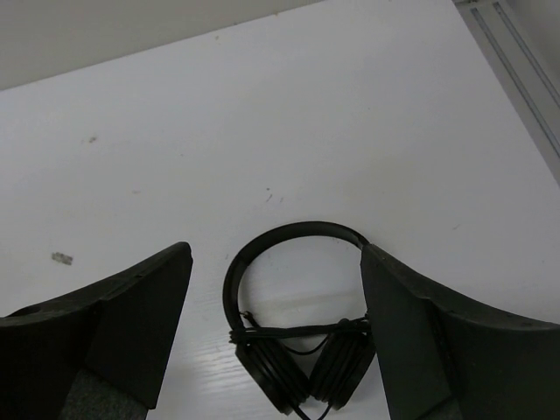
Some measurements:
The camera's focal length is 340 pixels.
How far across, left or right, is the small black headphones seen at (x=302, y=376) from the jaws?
1.7 centimetres to the right
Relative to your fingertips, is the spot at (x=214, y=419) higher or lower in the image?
lower
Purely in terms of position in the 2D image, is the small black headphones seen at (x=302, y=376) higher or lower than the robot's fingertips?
lower
